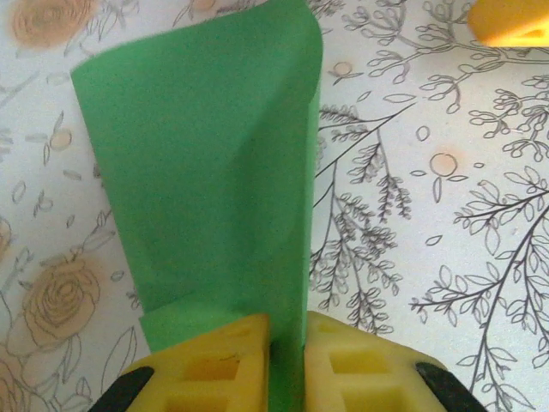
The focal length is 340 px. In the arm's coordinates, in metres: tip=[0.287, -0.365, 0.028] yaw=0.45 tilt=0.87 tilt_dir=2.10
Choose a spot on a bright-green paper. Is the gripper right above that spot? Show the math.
Bright-green paper: at (201, 113)
Going straight down, the gripper lands at: (284, 329)
Offset right in the picture ~ -0.031 m
Offset up in the picture ~ 0.078 m
Picture right, in the arm's axes = (cos(yaw), sin(yaw)) = (cos(0.45), sin(0.45)) = (0.900, 0.435)
Picture up, in the arm's axes = (-sin(yaw), cos(yaw)) = (-0.435, 0.900)
Move = offset right * picture right + offset up * picture up = -0.031 * (0.900, 0.435) + 0.078 * (-0.435, 0.900) = (-0.062, 0.057) m
Goal = tip + move = (0.287, -0.365) + (-0.062, 0.057) = (0.225, -0.308) m
Distance to move = sqrt((-0.062)**2 + 0.057**2) = 0.084 m
Lined up (within 0.02 m)? 0.084 >= 0.02, so no
